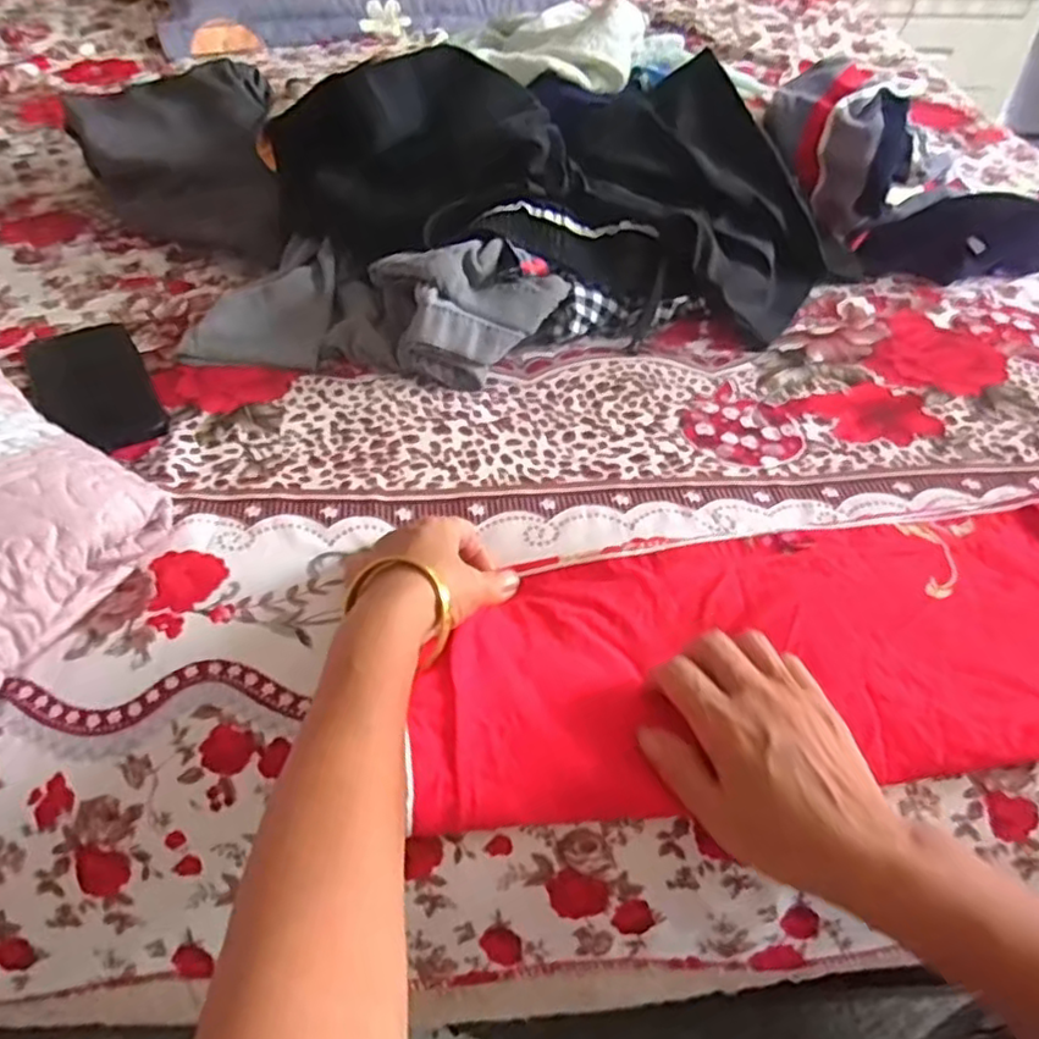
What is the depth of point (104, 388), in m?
0.57
